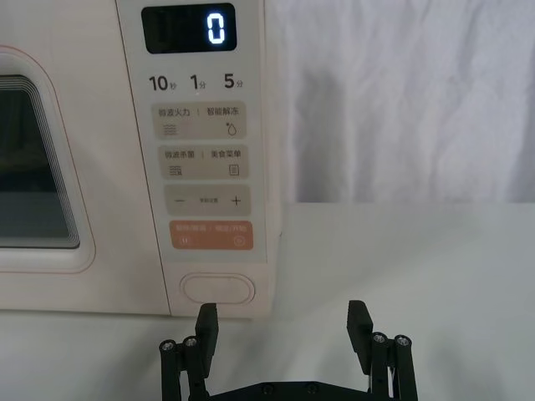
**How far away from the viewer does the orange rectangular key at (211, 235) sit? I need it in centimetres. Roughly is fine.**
23

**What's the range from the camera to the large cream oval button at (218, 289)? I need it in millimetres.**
249

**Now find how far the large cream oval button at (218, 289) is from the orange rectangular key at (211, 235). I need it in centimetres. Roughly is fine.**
5

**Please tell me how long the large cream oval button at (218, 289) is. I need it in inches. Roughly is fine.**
2

